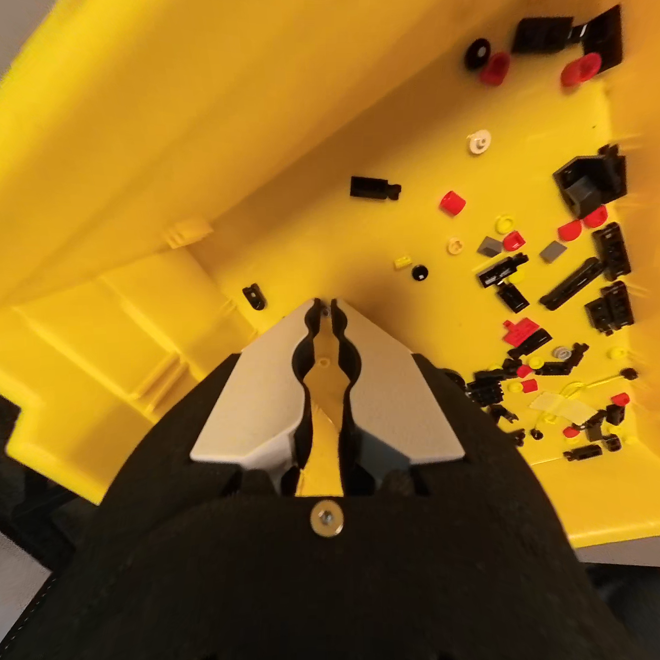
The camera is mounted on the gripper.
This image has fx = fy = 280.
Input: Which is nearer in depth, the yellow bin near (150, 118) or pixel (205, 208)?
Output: The yellow bin near (150, 118)
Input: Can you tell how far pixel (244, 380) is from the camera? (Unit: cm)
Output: 8.5 centimetres
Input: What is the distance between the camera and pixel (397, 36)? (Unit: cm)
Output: 8.3 centimetres
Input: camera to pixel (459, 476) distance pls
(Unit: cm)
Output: 6.1 centimetres
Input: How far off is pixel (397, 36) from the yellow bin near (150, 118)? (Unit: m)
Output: 0.079 metres
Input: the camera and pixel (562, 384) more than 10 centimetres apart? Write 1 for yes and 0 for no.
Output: 1
